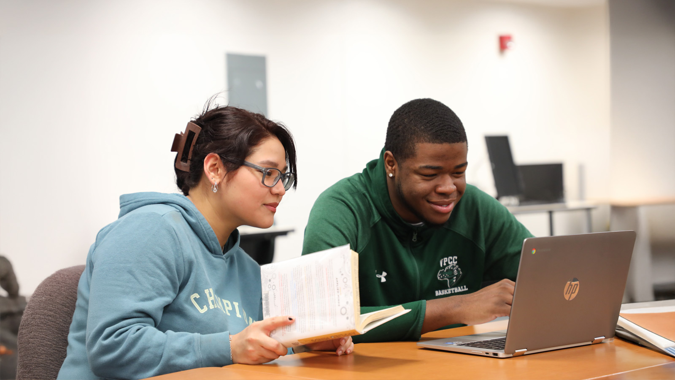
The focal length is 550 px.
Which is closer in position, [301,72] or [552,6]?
[301,72]

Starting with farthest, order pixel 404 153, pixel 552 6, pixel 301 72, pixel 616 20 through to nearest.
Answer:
pixel 552 6 → pixel 301 72 → pixel 616 20 → pixel 404 153

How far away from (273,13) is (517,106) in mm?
2755

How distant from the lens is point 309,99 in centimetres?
425

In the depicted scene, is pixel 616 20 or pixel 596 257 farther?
pixel 616 20

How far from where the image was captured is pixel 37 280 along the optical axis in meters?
3.13

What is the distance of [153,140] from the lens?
12.0 ft

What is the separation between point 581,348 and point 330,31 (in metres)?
3.70

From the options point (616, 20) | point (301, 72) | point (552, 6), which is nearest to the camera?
point (616, 20)

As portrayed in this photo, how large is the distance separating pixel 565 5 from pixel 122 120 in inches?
188

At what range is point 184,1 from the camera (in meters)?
3.84

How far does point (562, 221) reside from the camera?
19.5ft

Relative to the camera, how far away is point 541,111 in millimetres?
5770

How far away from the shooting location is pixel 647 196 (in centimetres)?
280

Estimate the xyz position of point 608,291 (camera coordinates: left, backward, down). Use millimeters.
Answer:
(-564, -1148, 212)

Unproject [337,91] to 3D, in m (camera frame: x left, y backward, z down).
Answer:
(0.00, -4.39, -0.78)

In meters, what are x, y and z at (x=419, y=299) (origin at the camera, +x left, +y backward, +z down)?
(-0.24, -1.63, 0.32)

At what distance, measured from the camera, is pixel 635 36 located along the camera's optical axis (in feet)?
9.16

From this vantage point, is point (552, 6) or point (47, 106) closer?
point (47, 106)

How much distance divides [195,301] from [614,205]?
2494 millimetres

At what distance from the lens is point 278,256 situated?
4180 millimetres

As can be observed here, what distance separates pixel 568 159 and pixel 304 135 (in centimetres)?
327

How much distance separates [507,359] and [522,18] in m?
5.39
